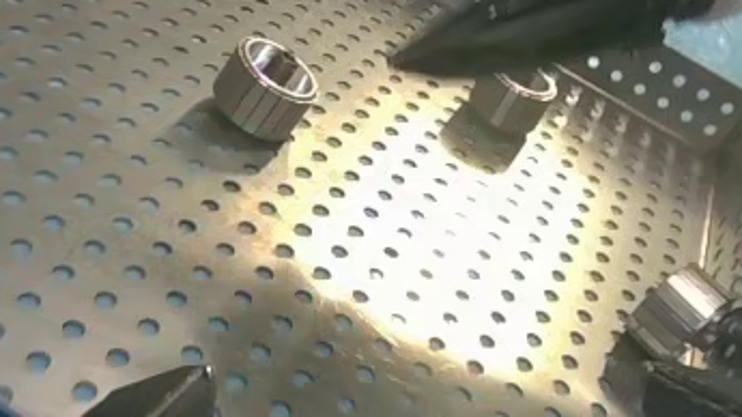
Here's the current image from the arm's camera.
Query: Give me the depth of the shiny round metal roller at (263, 87). In cm, please. Leave out the unit.
Result: 30.8
Query: What does the shiny round metal roller at (263, 87) measure across, in cm? Leave out the unit.
Result: 3.4
